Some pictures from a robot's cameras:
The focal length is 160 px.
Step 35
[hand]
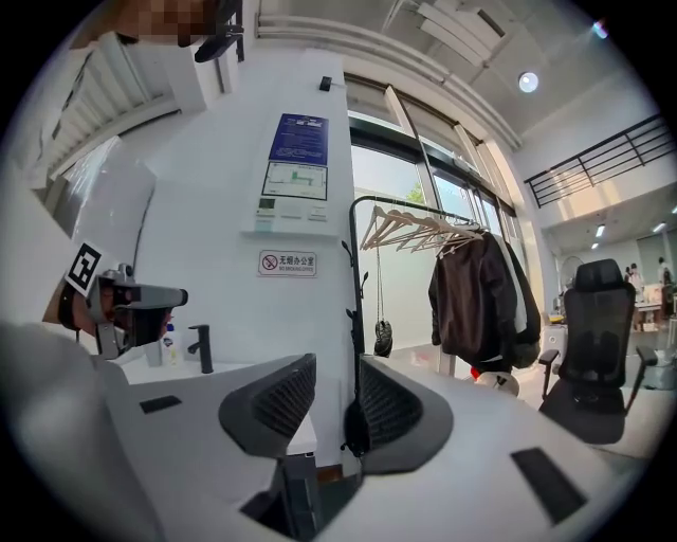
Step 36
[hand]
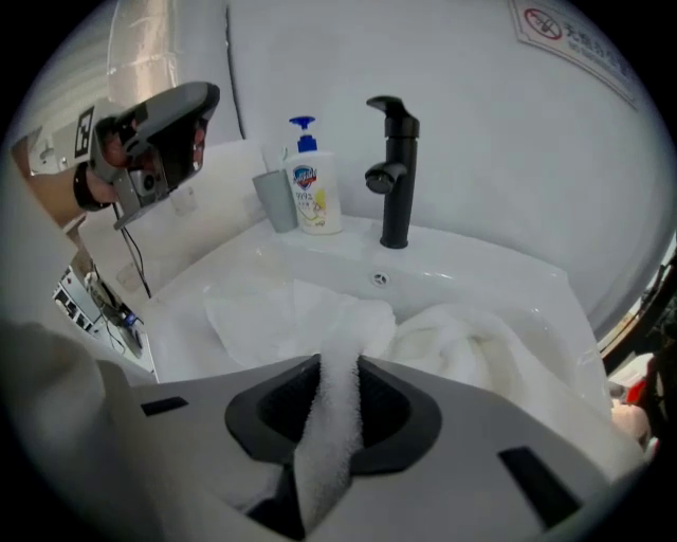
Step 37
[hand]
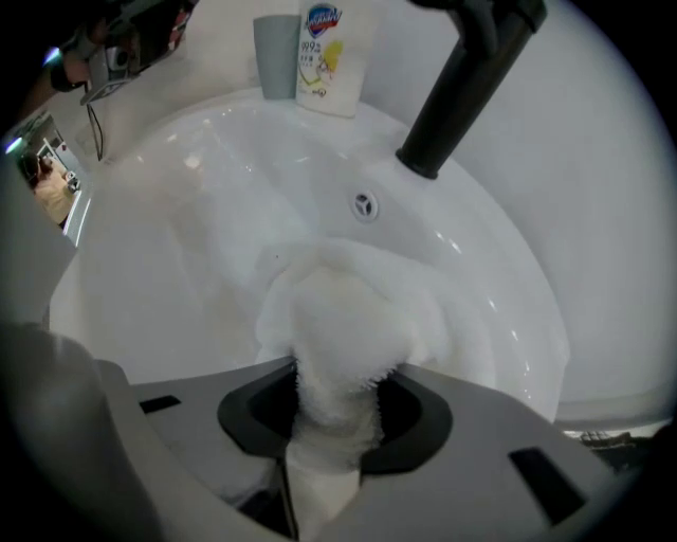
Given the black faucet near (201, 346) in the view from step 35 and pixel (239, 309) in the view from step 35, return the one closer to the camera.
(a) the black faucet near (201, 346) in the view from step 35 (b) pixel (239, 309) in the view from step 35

(a)

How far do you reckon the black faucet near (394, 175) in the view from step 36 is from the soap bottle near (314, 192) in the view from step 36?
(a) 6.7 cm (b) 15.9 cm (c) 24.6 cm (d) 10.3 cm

(b)

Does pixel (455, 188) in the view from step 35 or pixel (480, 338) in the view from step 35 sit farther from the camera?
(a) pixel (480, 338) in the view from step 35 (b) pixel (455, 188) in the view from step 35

(b)

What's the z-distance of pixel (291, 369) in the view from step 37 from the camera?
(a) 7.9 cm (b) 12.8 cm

(a)

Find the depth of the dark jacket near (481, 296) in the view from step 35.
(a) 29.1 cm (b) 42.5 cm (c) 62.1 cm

(c)

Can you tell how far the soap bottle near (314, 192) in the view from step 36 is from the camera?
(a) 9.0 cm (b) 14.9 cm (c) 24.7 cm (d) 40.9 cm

(c)

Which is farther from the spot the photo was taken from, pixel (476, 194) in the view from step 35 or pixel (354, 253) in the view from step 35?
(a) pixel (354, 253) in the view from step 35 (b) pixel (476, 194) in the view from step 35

(b)

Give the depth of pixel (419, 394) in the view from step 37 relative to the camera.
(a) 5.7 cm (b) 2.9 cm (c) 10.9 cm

(a)

